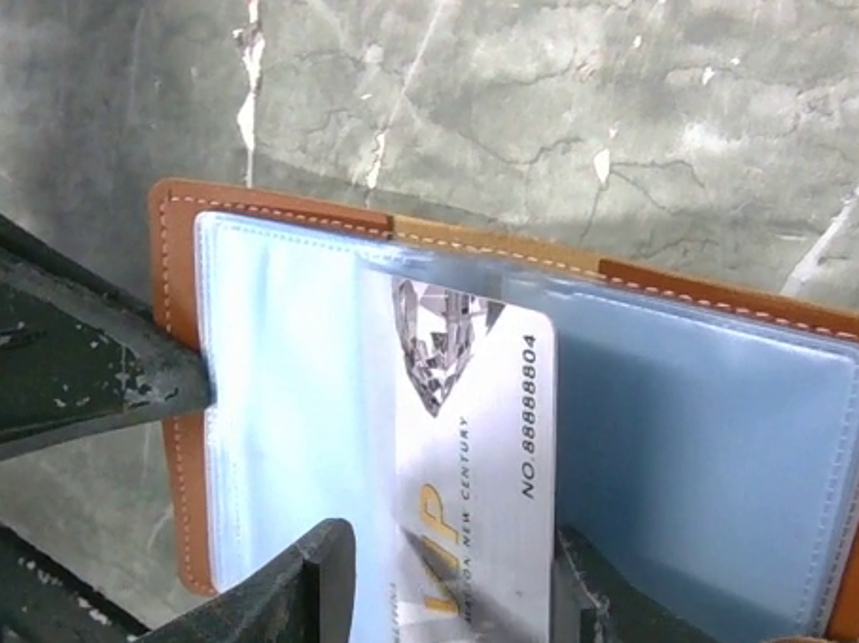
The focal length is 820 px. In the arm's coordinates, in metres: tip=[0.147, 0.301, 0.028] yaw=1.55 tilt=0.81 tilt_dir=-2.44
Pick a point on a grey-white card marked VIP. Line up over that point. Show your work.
Grey-white card marked VIP: at (477, 468)
Going straight down, the gripper lands at: (450, 543)
Error right in the picture: about 0.008 m
Error up in the picture: about 0.016 m
Picture right, in the arm's axes = (cos(yaw), sin(yaw)) = (cos(1.55), sin(1.55)) = (0.021, 1.000)
Picture up, in the arm's axes = (-sin(yaw), cos(yaw)) = (-1.000, 0.021)
Move = error right * picture right + error up * picture up = 0.008 * (0.021, 1.000) + 0.016 * (-1.000, 0.021) = (-0.016, 0.008) m
Target = tip + move = (0.147, 0.301) + (-0.016, 0.008) = (0.131, 0.309) m
Length of the move = sqrt((-0.016)^2 + 0.008^2) = 0.018 m
Lined up already (within 0.02 m)? 0.018 < 0.02, so yes
